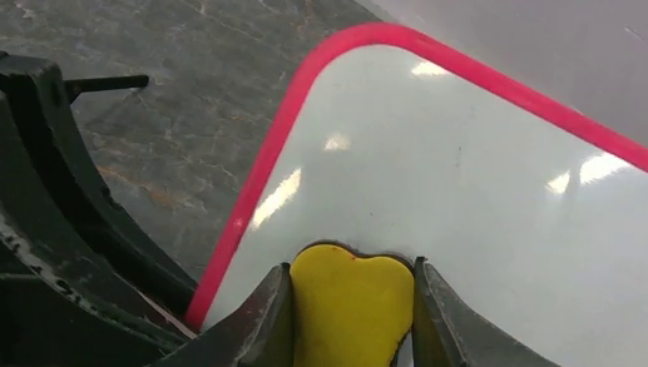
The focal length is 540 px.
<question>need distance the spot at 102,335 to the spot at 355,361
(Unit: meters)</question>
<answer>0.062 meters or so.</answer>
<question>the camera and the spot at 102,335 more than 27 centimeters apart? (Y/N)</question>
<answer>N</answer>
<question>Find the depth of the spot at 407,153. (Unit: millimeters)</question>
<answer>I'd say 164 millimeters.</answer>
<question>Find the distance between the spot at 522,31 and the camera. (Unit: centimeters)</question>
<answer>46.3 centimeters.</answer>
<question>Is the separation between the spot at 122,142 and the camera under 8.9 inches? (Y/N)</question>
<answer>N</answer>
